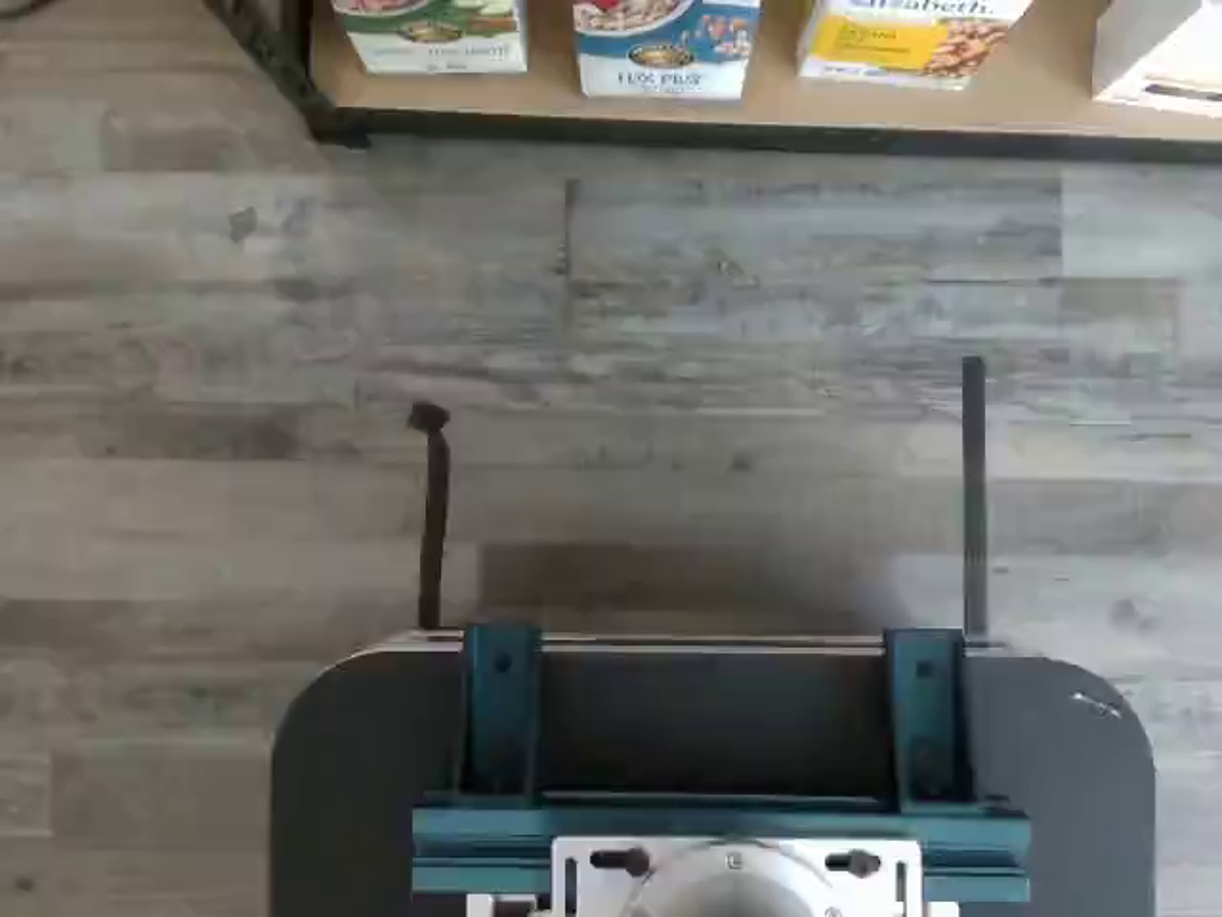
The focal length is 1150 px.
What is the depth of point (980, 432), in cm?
98.0
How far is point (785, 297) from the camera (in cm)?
98.5
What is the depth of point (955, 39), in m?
0.81
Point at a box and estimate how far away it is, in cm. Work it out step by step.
Location: (665, 48)
Edges: (577, 50), (753, 50)
Apparent span = 753 - 577 = 176 px
Physical span: about 12.5 cm
Distance from the camera = focal length * physical span / apparent span = 1150 * 12.5 / 176 = 81.7 cm
